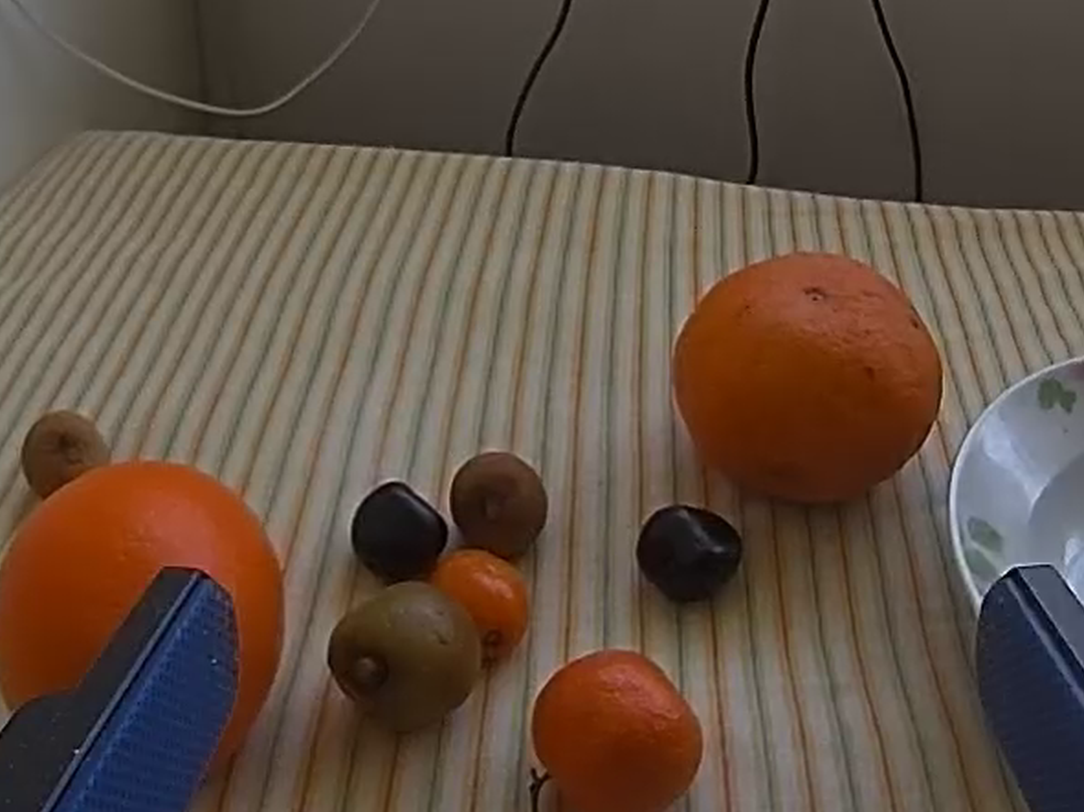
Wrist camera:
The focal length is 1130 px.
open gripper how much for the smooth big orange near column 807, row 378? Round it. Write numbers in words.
Seven centimetres.
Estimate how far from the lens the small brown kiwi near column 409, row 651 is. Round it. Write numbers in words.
Twenty-two centimetres.
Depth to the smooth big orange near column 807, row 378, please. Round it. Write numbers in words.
Twenty-eight centimetres.
